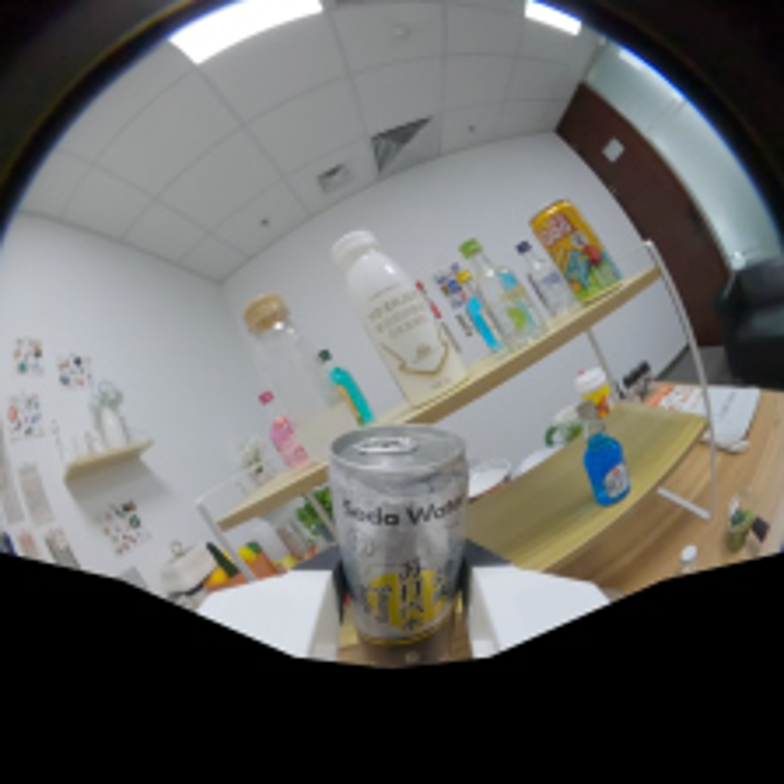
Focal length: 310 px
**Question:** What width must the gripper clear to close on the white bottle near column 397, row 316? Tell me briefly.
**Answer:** Approximately 4.9 cm.

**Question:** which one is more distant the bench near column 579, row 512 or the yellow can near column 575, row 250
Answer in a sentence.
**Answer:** It would be the bench.

